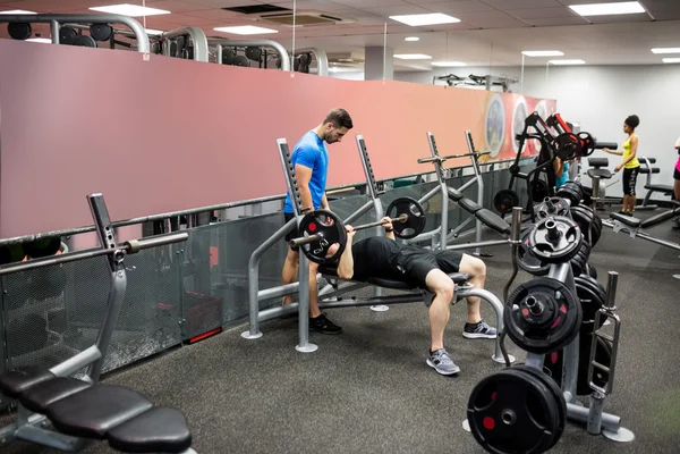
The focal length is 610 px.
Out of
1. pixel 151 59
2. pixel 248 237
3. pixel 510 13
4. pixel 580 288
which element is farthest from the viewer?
pixel 510 13

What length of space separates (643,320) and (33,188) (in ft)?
11.2

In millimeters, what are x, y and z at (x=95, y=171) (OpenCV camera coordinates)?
(-1051, -237, 2623)

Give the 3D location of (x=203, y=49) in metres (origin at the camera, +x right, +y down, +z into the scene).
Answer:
(-0.77, -1.00, 3.45)

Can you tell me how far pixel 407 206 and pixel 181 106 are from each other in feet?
4.88

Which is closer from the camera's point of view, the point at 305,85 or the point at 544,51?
the point at 305,85

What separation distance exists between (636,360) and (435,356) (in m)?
1.07

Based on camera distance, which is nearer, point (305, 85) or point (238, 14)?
point (305, 85)

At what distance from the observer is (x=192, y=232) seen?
10.1 feet

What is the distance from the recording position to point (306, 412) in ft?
7.99

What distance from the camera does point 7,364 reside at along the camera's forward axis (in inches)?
91.4

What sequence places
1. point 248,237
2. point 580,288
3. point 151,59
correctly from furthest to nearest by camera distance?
1. point 248,237
2. point 151,59
3. point 580,288

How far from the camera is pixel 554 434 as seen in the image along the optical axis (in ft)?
6.12

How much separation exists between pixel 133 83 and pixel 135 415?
65.2 inches

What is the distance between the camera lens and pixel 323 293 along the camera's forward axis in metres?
3.48

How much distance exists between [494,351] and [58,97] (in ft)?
7.54

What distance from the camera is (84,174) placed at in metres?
2.57

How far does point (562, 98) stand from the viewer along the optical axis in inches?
418

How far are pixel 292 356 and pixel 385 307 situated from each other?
995 millimetres

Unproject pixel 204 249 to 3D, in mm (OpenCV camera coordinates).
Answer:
(-704, 115, 3168)

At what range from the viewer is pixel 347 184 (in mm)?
4293

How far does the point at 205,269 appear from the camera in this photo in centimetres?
320

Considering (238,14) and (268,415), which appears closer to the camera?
(268,415)
